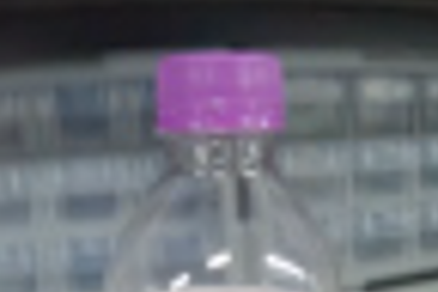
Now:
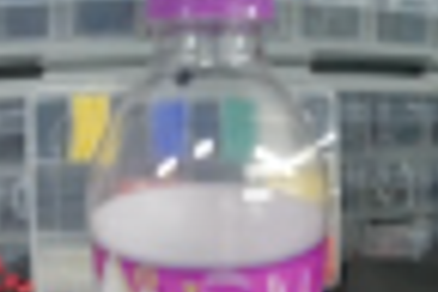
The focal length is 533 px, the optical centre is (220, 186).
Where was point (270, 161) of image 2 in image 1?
moved
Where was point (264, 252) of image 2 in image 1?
moved
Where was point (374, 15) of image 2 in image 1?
[417, 234]
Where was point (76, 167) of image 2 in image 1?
out of view
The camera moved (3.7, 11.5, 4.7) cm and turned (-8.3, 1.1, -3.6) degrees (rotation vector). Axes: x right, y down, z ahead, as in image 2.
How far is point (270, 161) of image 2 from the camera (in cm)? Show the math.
Same point in image 1: it moved, so can't triangulate
Depth by eye: about 10.9 cm
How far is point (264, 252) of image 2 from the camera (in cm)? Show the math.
Same point in image 1: it moved, so can't triangulate
Depth by eye: about 10.9 cm
